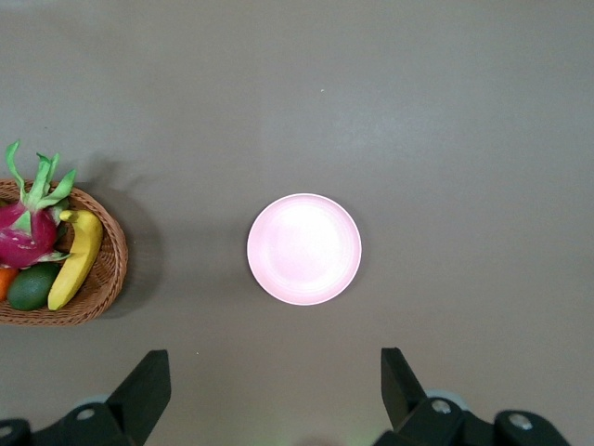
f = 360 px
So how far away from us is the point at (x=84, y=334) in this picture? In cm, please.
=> 67.4 cm.
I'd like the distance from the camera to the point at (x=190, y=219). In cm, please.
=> 63.8 cm.
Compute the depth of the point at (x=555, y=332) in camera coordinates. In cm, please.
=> 65.6 cm.
